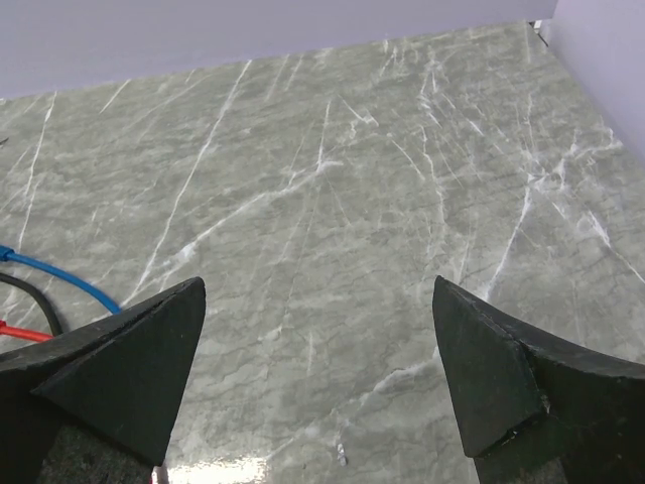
the spot at (523, 435) observed depth: 8.0 centimeters
Euclidean distance the spot at (523, 435) to the spot at (563, 383): 2.1 centimeters
farther from viewpoint the spot at (205, 433) vs the spot at (459, 414): the spot at (205, 433)
depth reading for the spot at (215, 148): 38.1 centimeters
further back: the spot at (425, 232) or the spot at (563, 383): the spot at (425, 232)
viewer distance to the spot at (271, 338): 26.3 centimeters
